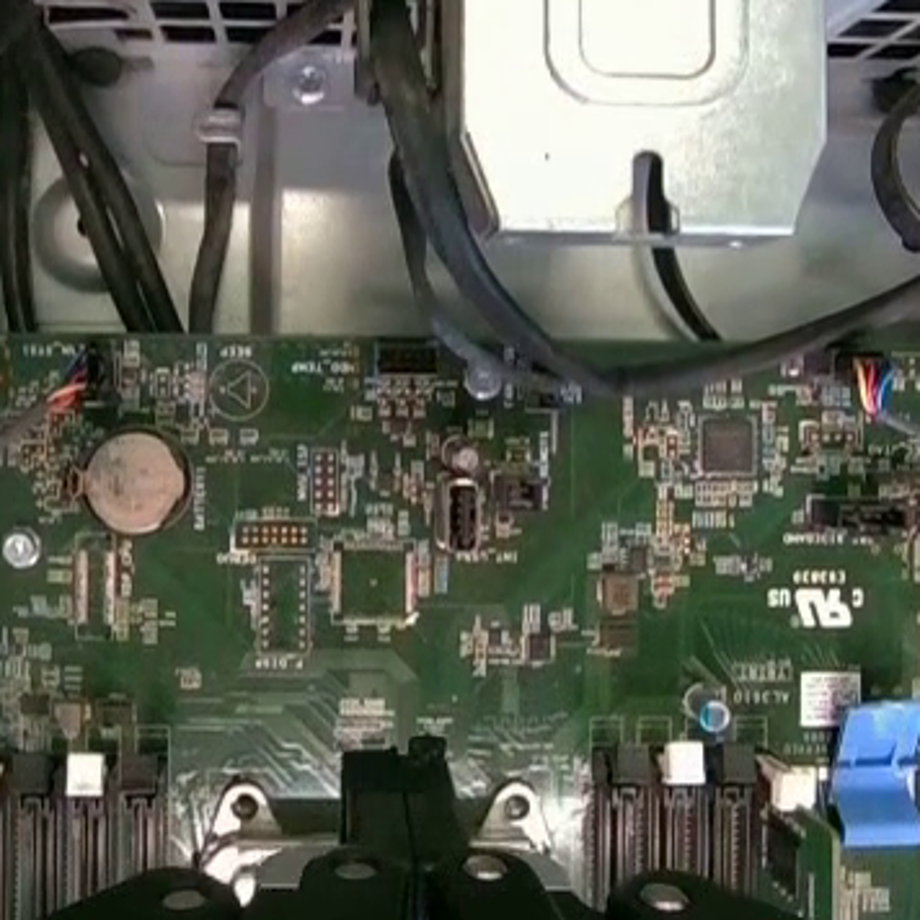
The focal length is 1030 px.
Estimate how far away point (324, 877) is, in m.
0.105
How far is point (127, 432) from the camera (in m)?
0.206
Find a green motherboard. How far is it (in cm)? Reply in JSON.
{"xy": [277, 554], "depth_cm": 21.1}
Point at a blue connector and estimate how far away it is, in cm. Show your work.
Location: (874, 771)
Edges: (876, 849), (879, 704)
Apparent size = √((879 - 876)² + (849 - 704)²) = 145 px
Actual size ≈ 3.0 cm
Distance from the camera = focal length · actual size / apparent size = 1030 · 3.0 / 145 = 21.3 cm
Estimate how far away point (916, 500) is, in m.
0.215
